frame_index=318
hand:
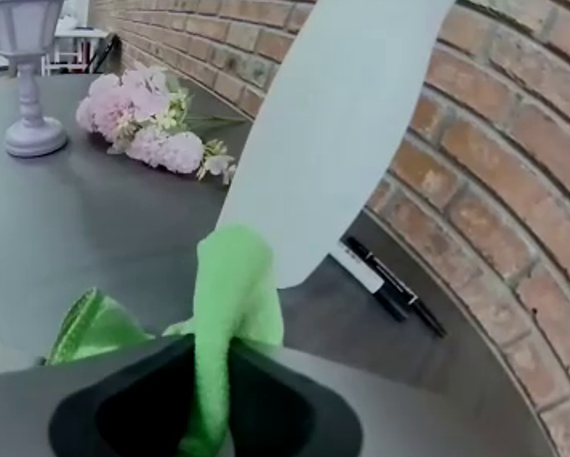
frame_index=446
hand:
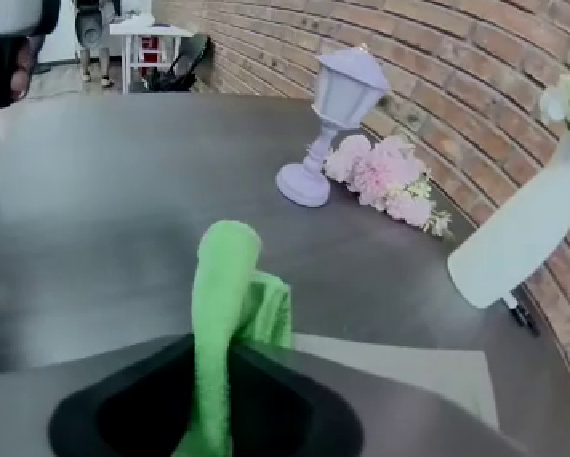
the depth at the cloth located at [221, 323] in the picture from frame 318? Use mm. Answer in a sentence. The camera depth at the cloth located at [221, 323] in the picture from frame 318 is 83 mm.
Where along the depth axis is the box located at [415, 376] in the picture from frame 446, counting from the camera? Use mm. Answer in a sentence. The depth of the box located at [415, 376] in the picture from frame 446 is 155 mm.
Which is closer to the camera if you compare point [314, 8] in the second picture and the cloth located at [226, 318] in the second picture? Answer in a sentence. The nearer to the camera, of point [314, 8] in the second picture and the cloth located at [226, 318] in the second picture, is the cloth located at [226, 318] in the second picture.
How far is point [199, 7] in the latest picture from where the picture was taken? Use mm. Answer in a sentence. Point [199, 7] in the latest picture sits 1241 mm from the camera.
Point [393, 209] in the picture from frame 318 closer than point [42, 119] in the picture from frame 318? no
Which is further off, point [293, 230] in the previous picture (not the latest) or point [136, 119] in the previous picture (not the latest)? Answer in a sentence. Of point [293, 230] in the previous picture (not the latest) and point [136, 119] in the previous picture (not the latest), the one sitting further away is point [136, 119] in the previous picture (not the latest).
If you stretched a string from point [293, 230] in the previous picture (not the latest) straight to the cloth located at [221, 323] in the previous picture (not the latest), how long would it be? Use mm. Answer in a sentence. Point [293, 230] in the previous picture (not the latest) and the cloth located at [221, 323] in the previous picture (not the latest) sit about 82 mm from each other.
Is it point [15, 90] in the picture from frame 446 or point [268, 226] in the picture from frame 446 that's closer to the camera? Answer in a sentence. The nearer to the camera, of point [15, 90] in the picture from frame 446 and point [268, 226] in the picture from frame 446, is point [15, 90] in the picture from frame 446.
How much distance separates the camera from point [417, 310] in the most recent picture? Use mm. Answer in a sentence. The depth of point [417, 310] in the most recent picture is 270 mm.
